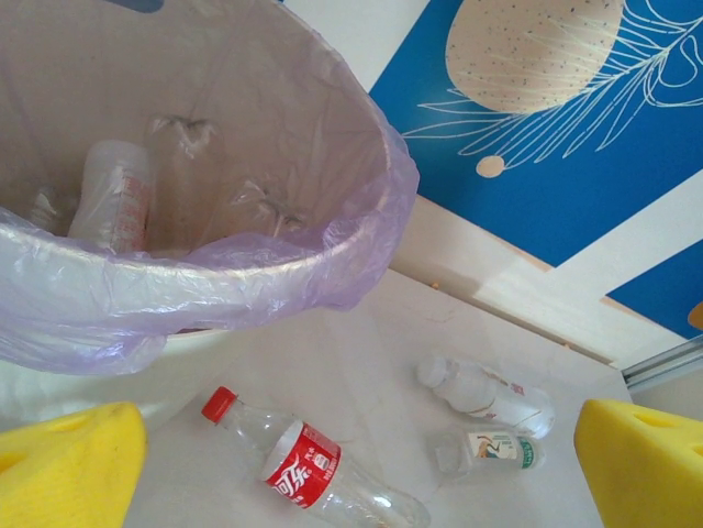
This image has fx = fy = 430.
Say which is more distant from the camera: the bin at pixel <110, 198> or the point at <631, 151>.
the point at <631, 151>

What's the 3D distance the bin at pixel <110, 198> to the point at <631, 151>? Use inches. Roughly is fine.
23 in

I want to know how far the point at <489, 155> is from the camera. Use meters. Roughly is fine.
0.55 m

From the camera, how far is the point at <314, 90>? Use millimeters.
309 mm

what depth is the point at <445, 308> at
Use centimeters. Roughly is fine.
70 cm

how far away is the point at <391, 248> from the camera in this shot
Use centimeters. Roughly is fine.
21 cm

